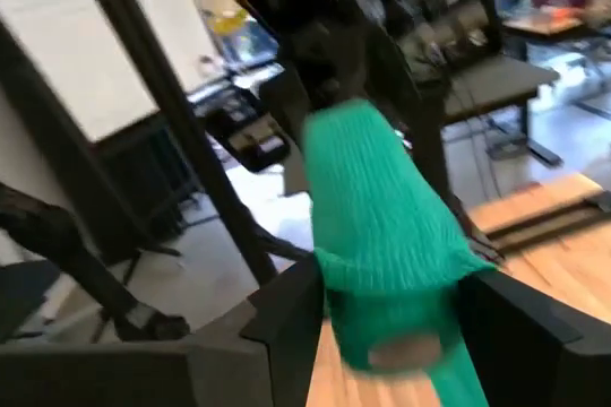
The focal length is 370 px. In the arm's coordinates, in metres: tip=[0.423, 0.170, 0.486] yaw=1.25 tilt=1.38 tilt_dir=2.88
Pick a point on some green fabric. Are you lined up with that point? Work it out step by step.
Green fabric: pixel (396, 258)
Spot straight below the gripper: (391, 265)
Error right in the image ≈ 0.003 m
Error up in the image ≈ -0.009 m
Image right, in the arm's axes = (cos(yaw), sin(yaw)) = (cos(1.25), sin(1.25)) = (0.315, 0.949)
Image up, in the arm's axes = (-sin(yaw), cos(yaw)) = (-0.949, 0.315)
Move = error right × image right + error up × image up = 0.003 × (0.315, 0.949) + (-0.009) × (-0.949, 0.315) = (0.009, 0.000) m
New position = tip + move = (0.423, 0.170) + (0.009, 0.000) = (0.432, 0.170) m
Length of the move = √(0.009² + 0.000²) = 0.009 m
Lined up (within 0.02 m)? 0.009 < 0.02, so yes
